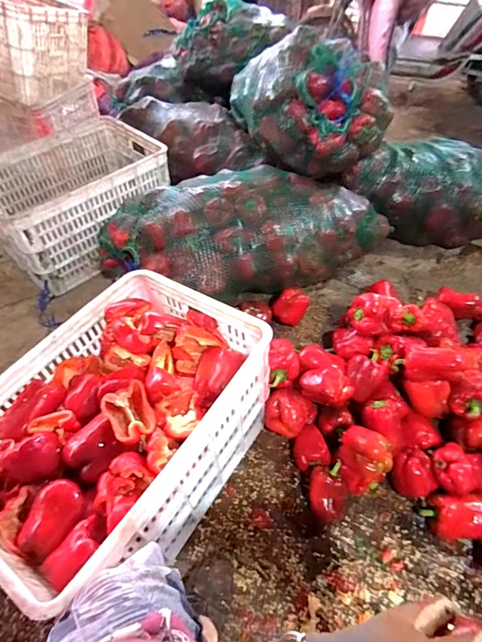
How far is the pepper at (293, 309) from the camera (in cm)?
103.7
